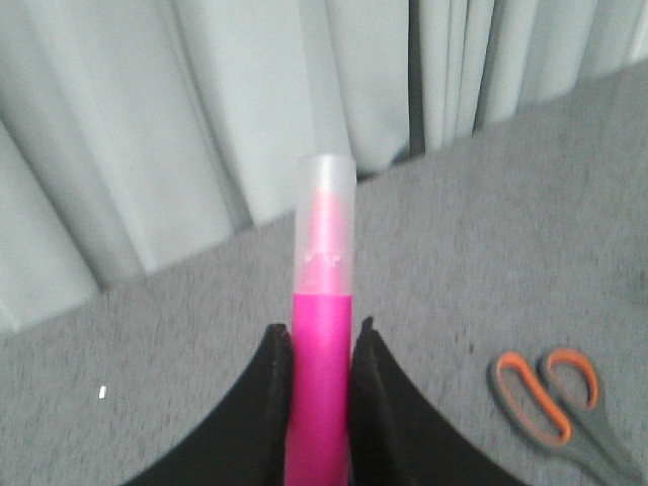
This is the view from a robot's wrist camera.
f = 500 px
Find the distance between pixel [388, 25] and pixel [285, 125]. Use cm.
15.6
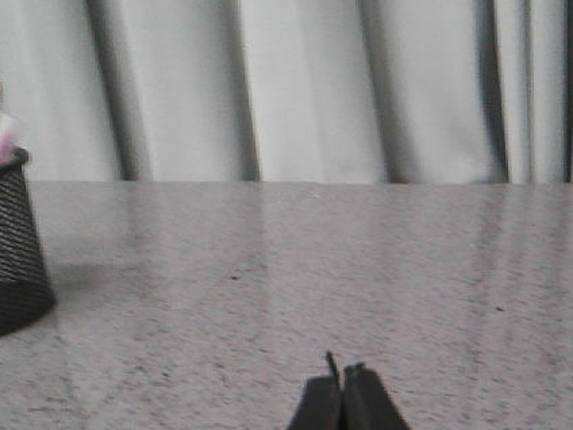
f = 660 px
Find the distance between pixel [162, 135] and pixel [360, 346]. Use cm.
42.4
